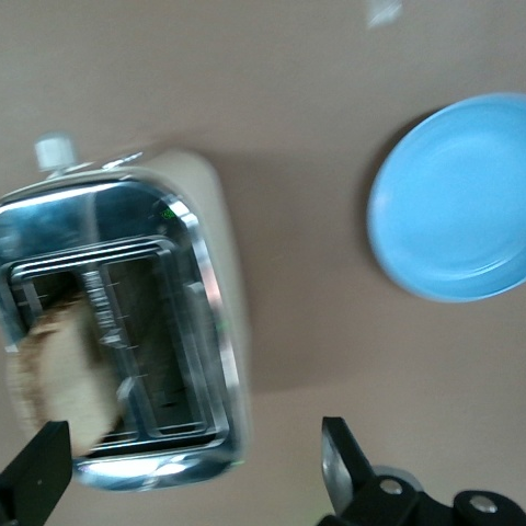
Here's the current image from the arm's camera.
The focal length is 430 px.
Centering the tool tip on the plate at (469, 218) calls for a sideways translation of ten inches to the right.
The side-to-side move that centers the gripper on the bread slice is four inches to the left.
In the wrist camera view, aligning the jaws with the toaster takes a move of two inches to the left and three inches up.
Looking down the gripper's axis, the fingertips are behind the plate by eleven inches.
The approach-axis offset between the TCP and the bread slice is four inches.
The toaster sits ten inches from the camera.
